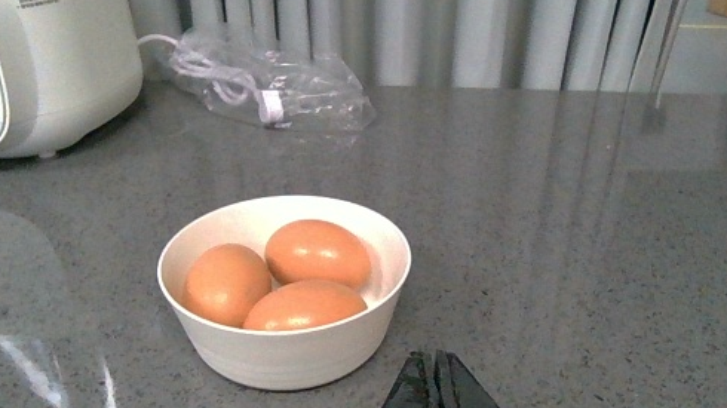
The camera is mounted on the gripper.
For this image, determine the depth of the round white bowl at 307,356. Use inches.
9.7 in.
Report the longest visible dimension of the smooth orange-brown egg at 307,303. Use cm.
5.1 cm.
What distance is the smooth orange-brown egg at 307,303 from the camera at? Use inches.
10.0 in.
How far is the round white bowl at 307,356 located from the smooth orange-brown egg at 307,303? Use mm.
23 mm.
